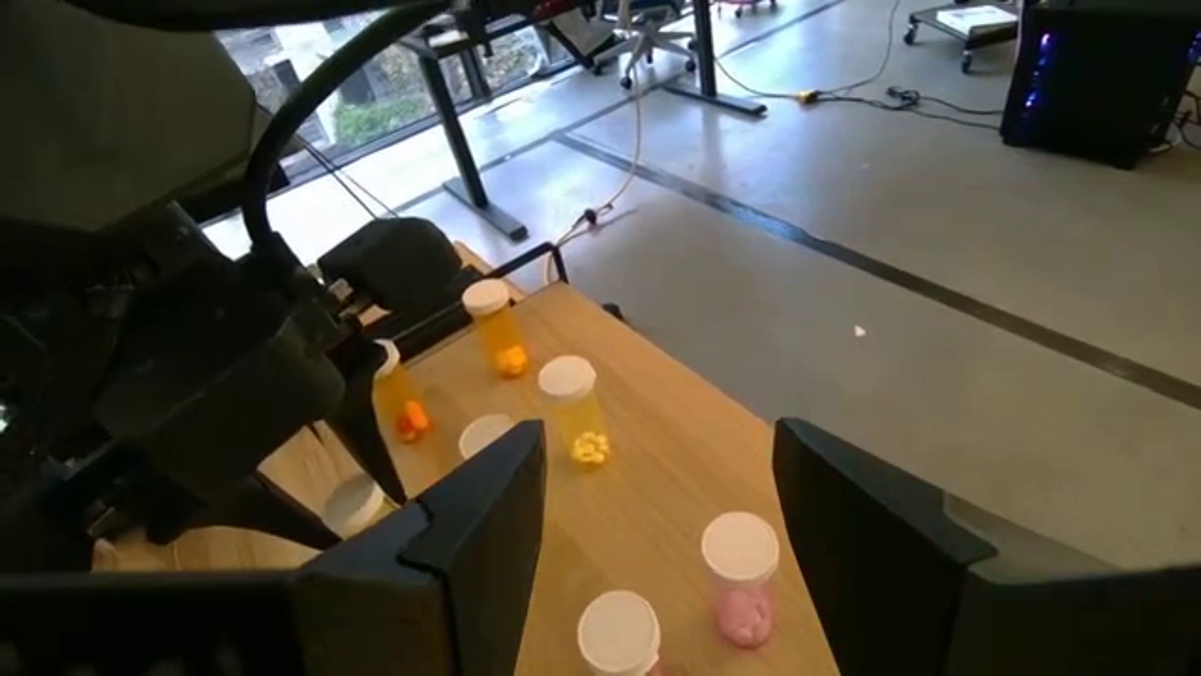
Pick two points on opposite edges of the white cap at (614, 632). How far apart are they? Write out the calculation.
True size ≈ 2.6 cm
Endpoints: (578, 632), (659, 632)
Size in pixels = 659 − 578 = 81 px
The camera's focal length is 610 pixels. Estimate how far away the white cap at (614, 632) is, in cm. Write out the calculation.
Distance from the camera = focal length × true size / size in pixels = 610 × 2.6 / 81 = 19.6 cm
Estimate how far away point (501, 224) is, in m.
2.585
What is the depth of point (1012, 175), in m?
2.203
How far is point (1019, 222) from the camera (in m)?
1.990
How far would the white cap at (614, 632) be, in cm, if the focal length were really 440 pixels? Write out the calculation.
Distance from the camera = focal length × true size / size in pixels = 440 × 2.6 / 81 = 14.1 cm
